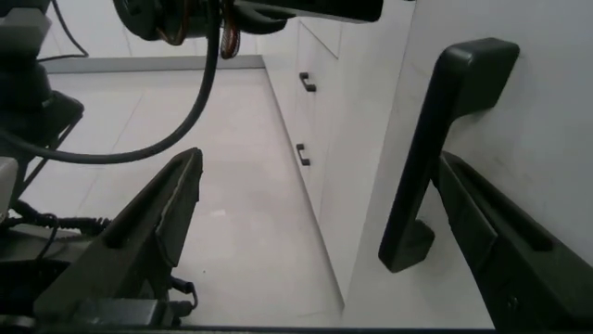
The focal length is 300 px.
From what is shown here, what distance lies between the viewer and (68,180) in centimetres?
116.8

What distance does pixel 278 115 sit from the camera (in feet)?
5.135

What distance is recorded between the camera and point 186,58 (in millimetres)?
1966

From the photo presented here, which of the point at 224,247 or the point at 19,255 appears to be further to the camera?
the point at 224,247

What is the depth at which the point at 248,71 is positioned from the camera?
2064mm

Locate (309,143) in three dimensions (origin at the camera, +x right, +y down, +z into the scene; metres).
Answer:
(0.042, -0.061, 0.846)

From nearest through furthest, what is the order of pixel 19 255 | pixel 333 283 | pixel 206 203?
pixel 19 255, pixel 333 283, pixel 206 203

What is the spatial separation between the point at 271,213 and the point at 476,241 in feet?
3.079

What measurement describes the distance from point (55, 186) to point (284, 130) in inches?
37.00

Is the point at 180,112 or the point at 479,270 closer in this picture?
the point at 479,270

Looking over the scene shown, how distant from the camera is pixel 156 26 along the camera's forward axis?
0.251 m

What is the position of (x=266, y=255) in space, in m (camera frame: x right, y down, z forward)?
(-0.079, 0.260, 0.877)

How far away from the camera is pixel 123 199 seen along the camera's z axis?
1.087 metres

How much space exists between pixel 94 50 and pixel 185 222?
7.421 ft

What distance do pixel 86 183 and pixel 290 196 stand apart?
78.4 cm

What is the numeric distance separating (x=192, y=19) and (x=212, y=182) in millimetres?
932

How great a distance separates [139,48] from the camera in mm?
1909

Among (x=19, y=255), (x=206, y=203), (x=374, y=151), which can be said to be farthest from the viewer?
(x=206, y=203)

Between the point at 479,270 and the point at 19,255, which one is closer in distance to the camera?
the point at 479,270

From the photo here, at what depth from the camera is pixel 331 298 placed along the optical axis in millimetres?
773

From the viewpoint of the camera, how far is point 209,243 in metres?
0.909

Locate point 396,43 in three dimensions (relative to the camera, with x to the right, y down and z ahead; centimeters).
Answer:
(12.0, -14.3, 35.5)

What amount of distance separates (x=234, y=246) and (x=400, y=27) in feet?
2.447
